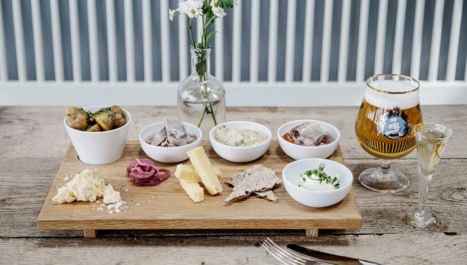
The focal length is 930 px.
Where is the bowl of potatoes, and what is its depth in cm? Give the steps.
Position in the image: (97, 132)
Edge pixels: (64, 124), (125, 139)
Size in the image = √((125 - 64)² + (139 - 124)²) = 63 px
Physical size ≈ 8.9 cm
Depth = focal length × physical size / size in the image = 930 × 8.9 / 63 = 131.4 cm
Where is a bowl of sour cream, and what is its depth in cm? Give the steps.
Position in the image: (317, 181)
Edge pixels: (282, 179), (351, 184)
Size in the image = √((351 - 282)² + (184 - 179)²) = 69 px
Physical size ≈ 9.0 cm
Depth = focal length × physical size / size in the image = 930 × 9.0 / 69 = 121.3 cm
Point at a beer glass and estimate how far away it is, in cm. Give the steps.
Position in the image: (388, 127)
Edge pixels: (381, 191), (392, 74)
Size in the image = √((392 - 381)² + (191 - 74)²) = 118 px
Physical size ≈ 16.2 cm
Depth = focal length × physical size / size in the image = 930 × 16.2 / 118 = 127.7 cm
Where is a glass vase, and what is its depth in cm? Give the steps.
Position in the image: (201, 94)
Edge pixels: (198, 49), (205, 136)
Size in the image = √((205 - 198)² + (136 - 49)²) = 87 px
Physical size ≈ 13.3 cm
Depth = focal length × physical size / size in the image = 930 × 13.3 / 87 = 142.2 cm
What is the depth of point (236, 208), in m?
1.207
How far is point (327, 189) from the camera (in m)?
1.210
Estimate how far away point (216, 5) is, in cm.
132.2
